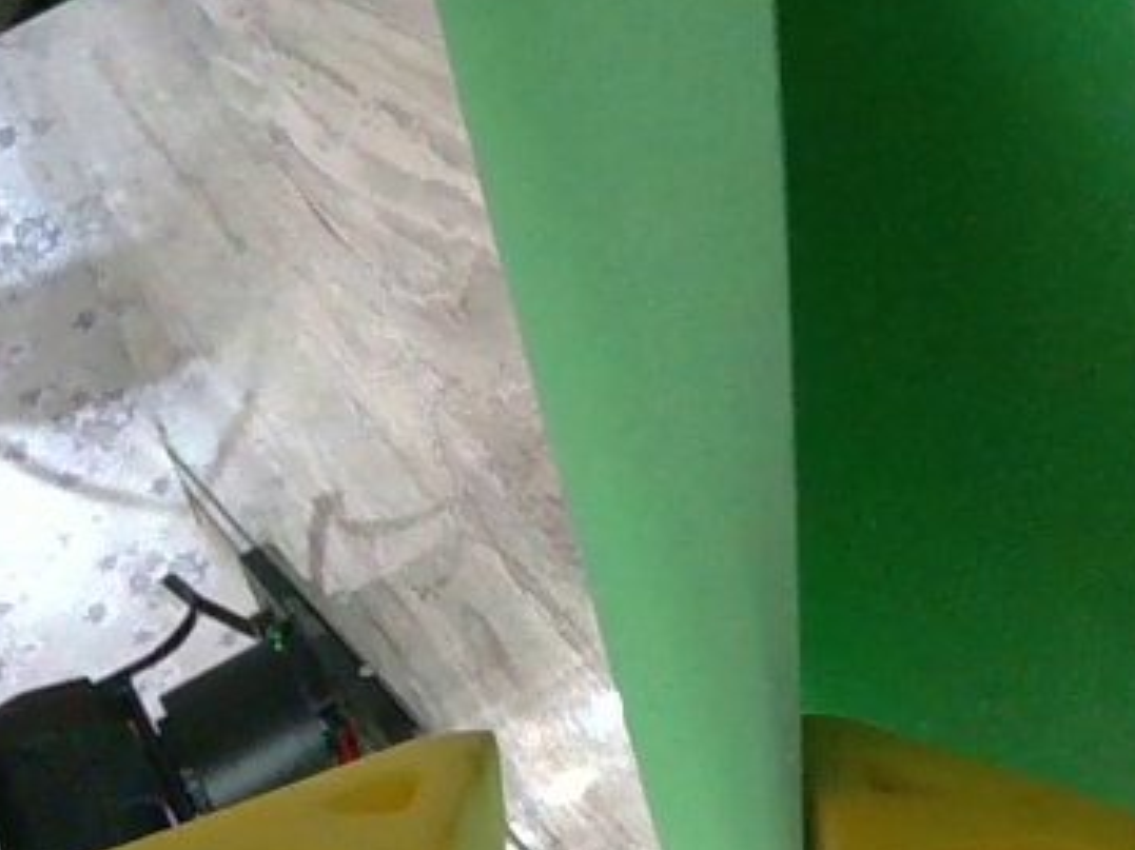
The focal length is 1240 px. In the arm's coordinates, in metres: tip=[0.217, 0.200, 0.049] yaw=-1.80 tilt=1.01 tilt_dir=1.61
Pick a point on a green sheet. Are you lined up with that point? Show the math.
Green sheet: at (927, 235)
Where the gripper would land if it went straight down: (938, 595)
Gap right in the image ≈ -0.009 m
Gap up in the image ≈ 0.032 m
Image right, in the arm's axes = (cos(yaw), sin(yaw)) = (cos(-1.80), sin(-1.80)) = (-0.227, -0.974)
Image up, in the arm's axes = (-sin(yaw), cos(yaw)) = (0.974, -0.227)
Move = gap right * image right + gap up * image up = -0.009 * (-0.227, -0.974) + 0.032 * (0.974, -0.227) = (0.033, 0.002) m
Goal = tip + move = (0.217, 0.200) + (0.033, 0.002) = (0.250, 0.202) m
Length of the move = sqrt(0.033^2 + 0.002^2) = 0.033 m
Lined up (within 0.02 m)? 0.033 >= 0.02, so no
